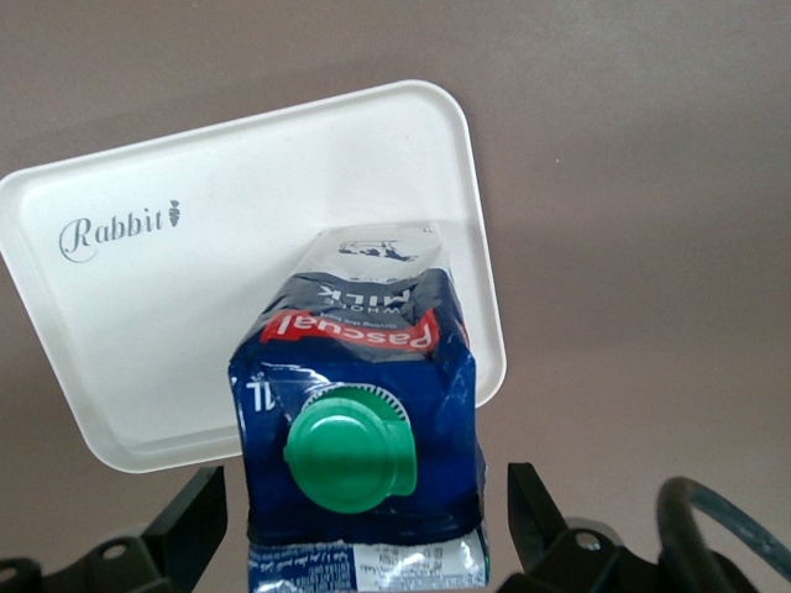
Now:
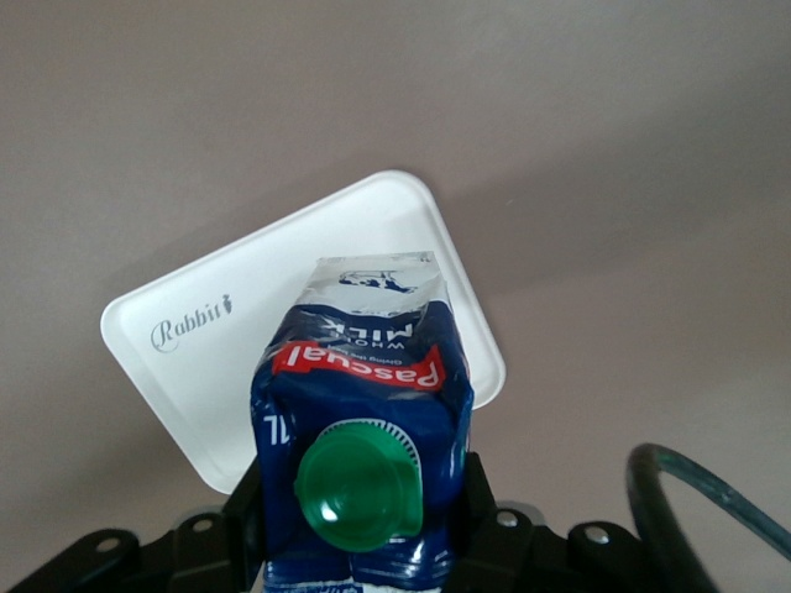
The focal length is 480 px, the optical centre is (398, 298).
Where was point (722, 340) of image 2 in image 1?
[760, 381]
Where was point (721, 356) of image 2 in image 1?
[755, 400]
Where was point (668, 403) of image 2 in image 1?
[683, 446]
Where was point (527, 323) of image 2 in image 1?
[544, 315]
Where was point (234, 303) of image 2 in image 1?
[183, 214]
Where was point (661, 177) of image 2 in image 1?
[738, 167]
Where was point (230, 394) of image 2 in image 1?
[150, 336]
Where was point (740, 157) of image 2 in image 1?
out of view
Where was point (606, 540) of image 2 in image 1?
on the gripper
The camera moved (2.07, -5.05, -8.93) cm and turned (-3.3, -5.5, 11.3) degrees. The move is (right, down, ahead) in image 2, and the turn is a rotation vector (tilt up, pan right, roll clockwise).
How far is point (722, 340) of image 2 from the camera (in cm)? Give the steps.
Same point in image 1: (760, 381)
Lens distortion: small
With the camera's turn undone = (760, 381) rotated by (3.3, 5.5, -11.3) degrees = (844, 276)
Parallax in x = 844 − 722 = 122 px
Pixels from centre = 844 − 398 = 446 px
Depth = (focal length × move right − pixels from centre × move ahead) / parallax = (480 × 2.07 − 446 × (-8.93)) / 122 = (993.6 − (-3982.78)) / 122 = 4976.38 / 122 = 40.8 cm
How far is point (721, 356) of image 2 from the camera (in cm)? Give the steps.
Same point in image 1: (755, 400)
Lens distortion: small
With the camera's turn undone = (755, 400) rotated by (3.3, 5.5, -11.3) degrees = (841, 297)
Parallax in x = 841 − 721 = 120 px
Pixels from centre = 841 − 398 = 443 px
Depth = (focal length × move right − pixels from centre × move ahead) / parallax = (480 × 2.07 − 443 × (-8.93)) / 120 = (993.6 − (-3955.99)) / 120 = 4949.59 / 120 = 41.2 cm
